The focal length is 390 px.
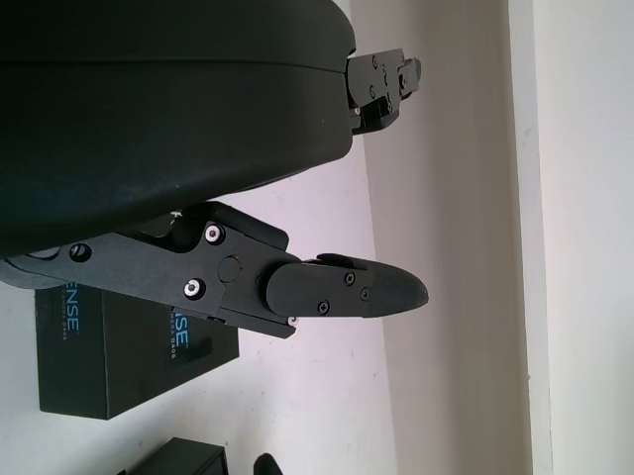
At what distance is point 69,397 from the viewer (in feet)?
0.451

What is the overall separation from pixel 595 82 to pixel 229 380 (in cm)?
42.8

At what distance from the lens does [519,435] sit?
1.541ft

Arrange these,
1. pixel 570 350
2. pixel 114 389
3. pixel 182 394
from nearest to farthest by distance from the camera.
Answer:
pixel 114 389, pixel 182 394, pixel 570 350

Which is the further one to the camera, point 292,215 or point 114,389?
point 292,215

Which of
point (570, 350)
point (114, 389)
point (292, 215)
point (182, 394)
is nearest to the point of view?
point (114, 389)

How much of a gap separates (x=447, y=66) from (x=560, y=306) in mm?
293

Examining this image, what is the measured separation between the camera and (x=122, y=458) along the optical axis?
167 mm

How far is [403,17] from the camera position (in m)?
0.431

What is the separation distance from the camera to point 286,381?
0.949 ft

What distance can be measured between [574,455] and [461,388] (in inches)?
5.60

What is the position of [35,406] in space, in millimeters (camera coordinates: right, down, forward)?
(-102, 63, 140)

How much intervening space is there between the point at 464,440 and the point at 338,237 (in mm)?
332

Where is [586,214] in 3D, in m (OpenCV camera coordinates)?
(0.282, -0.021, 0.401)

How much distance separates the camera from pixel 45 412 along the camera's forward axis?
0.142 m

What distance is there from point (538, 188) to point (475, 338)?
0.192 metres

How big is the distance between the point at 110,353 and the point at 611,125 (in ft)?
1.516

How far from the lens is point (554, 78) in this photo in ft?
1.276

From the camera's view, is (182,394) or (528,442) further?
(528,442)

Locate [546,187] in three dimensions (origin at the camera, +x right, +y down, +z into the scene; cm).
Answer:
(24.5, -4.9, 41.0)

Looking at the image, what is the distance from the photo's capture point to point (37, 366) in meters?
0.142

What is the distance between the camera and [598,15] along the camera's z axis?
14.45 inches
